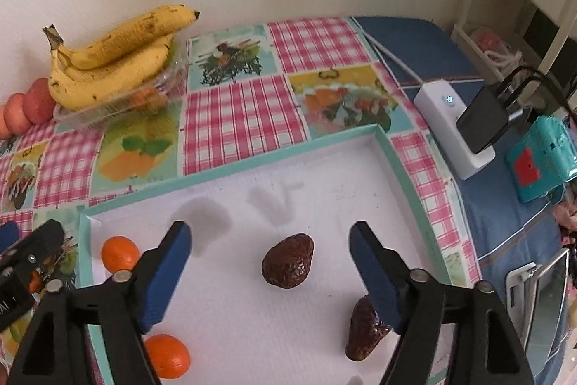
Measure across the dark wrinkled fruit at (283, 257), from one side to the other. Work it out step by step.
Physical span: about 3.1 cm
Edges: (267, 252), (310, 266)
Apparent span = sqrt((310 - 267)^2 + (266 - 252)^2) = 45 px
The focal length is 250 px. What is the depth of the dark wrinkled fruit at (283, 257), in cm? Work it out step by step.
Distance from the camera = focal length * physical span / apparent span = 250 * 3.1 / 45 = 17.2 cm
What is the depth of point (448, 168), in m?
0.219
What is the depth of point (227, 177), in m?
0.210
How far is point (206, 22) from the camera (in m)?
0.342
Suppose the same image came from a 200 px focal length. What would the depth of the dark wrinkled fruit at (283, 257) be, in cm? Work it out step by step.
Distance from the camera = focal length * physical span / apparent span = 200 * 3.1 / 45 = 13.8 cm
